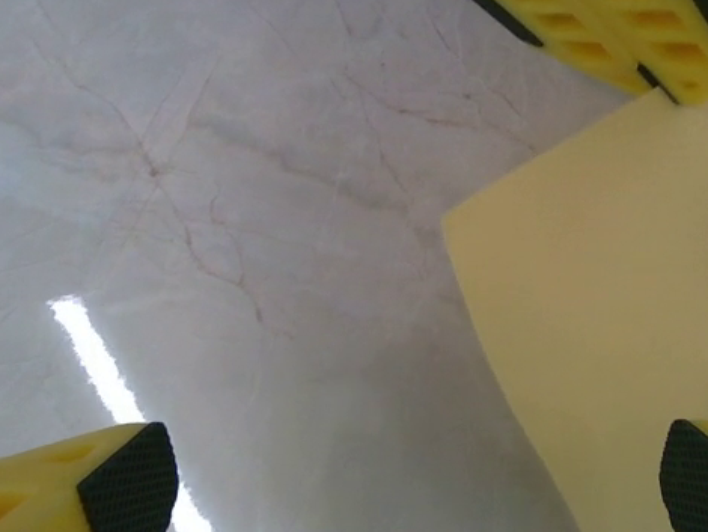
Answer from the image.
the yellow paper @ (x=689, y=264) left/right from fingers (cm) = right 7
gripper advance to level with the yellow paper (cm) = 7
